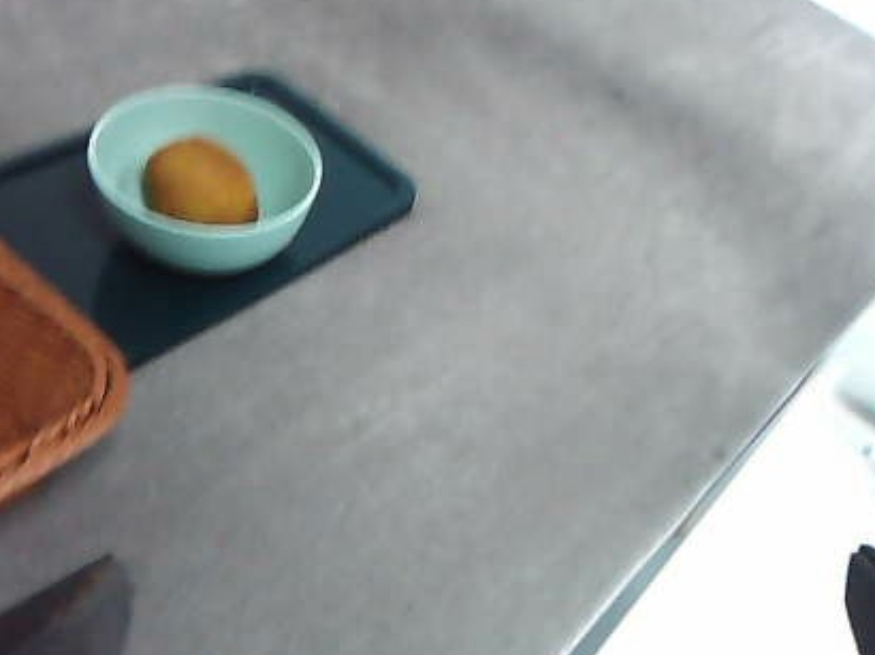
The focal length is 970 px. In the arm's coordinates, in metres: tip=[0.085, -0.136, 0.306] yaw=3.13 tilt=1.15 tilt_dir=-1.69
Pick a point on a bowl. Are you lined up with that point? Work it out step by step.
Bowl: at (223, 248)
Where the gripper would land if lowered vertically: below the picture
Offset right in the picture: about -0.091 m
Offset up in the picture: about 0.338 m
Picture right, in the arm's axes = (cos(yaw), sin(yaw)) = (cos(3.13), sin(3.13)) = (-1.000, 0.012)
Picture up, in the arm's axes = (-sin(yaw), cos(yaw)) = (-0.012, -1.000)
Move = offset right * picture right + offset up * picture up = -0.091 * (-1.000, 0.012) + 0.338 * (-0.012, -1.000) = (0.087, -0.339) m
Target = tip + move = (0.085, -0.136) + (0.087, -0.339) = (0.172, -0.475) m
Length of the move = sqrt(0.087^2 + (-0.339)^2) = 0.350 m
Lined up (within 0.02 m)? 0.350 >= 0.02, so no
